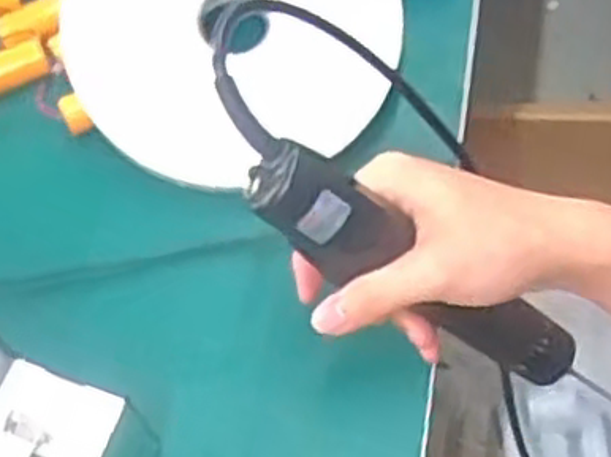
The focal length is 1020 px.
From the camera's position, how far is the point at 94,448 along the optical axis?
0.421 meters

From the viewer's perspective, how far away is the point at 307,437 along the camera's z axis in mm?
500

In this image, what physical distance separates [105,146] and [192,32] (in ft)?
0.257

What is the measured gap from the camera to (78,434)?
0.423 metres

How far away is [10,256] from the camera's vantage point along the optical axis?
54.2 cm

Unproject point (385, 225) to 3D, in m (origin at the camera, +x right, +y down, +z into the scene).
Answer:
(0.036, -0.001, 0.454)

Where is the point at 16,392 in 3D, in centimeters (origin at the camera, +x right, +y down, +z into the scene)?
(-12.2, 7.0, 42.9)

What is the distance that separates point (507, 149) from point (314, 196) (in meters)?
0.645

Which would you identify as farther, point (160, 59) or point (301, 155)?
point (160, 59)

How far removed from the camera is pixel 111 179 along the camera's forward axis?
554mm

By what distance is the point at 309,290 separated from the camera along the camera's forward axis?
487mm

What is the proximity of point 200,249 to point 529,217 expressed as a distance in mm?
179

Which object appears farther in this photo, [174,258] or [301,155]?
[174,258]

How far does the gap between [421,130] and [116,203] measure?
0.553ft

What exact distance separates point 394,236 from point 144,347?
0.151 meters

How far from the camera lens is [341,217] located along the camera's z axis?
0.441 meters

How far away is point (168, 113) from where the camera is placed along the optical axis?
552 mm

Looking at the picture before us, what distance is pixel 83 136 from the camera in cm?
56.1

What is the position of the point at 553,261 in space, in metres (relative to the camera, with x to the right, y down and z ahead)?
(0.112, 0.015, 0.457)

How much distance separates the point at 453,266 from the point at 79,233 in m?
0.216
